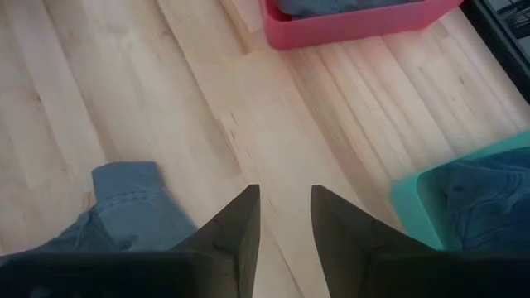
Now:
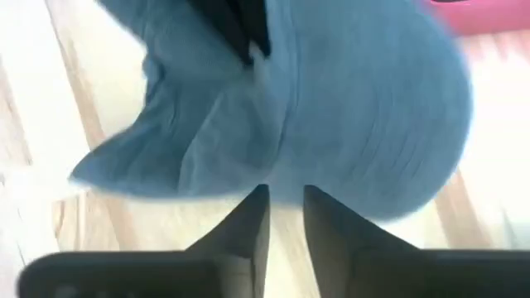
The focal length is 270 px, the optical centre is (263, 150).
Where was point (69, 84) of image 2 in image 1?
[89, 117]
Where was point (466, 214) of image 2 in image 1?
[355, 159]
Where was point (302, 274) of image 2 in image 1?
hidden
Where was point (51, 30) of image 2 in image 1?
[75, 86]
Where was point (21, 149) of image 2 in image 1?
[59, 163]
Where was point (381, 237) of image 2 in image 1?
on the gripper
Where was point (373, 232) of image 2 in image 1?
on the gripper
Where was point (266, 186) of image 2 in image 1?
on the gripper
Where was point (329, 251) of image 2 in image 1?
on the gripper
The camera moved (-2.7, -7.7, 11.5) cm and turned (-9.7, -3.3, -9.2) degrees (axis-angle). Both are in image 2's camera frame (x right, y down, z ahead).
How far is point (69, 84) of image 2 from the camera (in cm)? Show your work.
Match in image 1: (89, 117)
Lens distortion: small
Corrected for the turn = (89, 117) rotated by (9.7, 3.3, 9.2) degrees = (114, 44)
Disparity in x = 114 − 69 = 45 px
Pixels from centre = 114 − 263 = -149 px
Depth = (focal length × move right − pixels from centre × move ahead) / disparity = (270 × (-2.7) − (-149) × 11.5) / 45 = (-729 − (-1713.5)) / 45 = 984.5 / 45 = 21.9 cm
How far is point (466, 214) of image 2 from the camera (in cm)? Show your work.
Match in image 1: (355, 159)
Lens distortion: small
Corrected for the turn = (355, 159) rotated by (9.7, 3.3, 9.2) degrees = (374, 129)
Disparity in x = 374 − 466 = -92 px
Pixels from centre = 374 − 263 = 111 px
Depth = (focal length × move right − pixels from centre × move ahead) / disparity = (270 × (-2.7) − 111 × 11.5) / (-92) = (-729 − 1276.5) / (-92) = -2005.5 / (-92) = 21.8 cm
